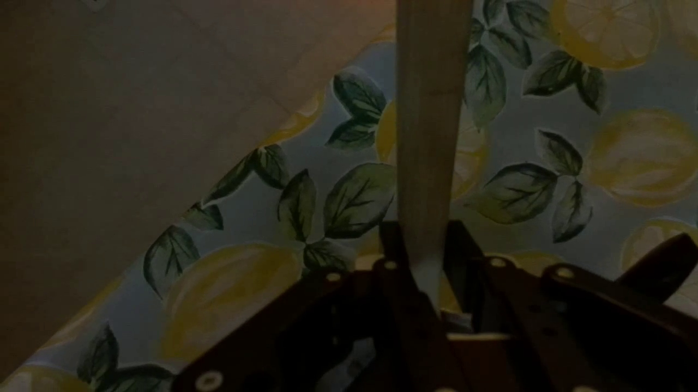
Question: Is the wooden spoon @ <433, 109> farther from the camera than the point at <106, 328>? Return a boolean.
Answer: False

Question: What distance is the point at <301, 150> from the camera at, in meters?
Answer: 0.260 m.

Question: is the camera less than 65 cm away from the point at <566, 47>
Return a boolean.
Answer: True

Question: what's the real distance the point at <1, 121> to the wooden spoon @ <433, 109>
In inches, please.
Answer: Around 52.0 in.

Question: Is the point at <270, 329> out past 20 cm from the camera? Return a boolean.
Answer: False

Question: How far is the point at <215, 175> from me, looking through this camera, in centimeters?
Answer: 102.6 cm or so.

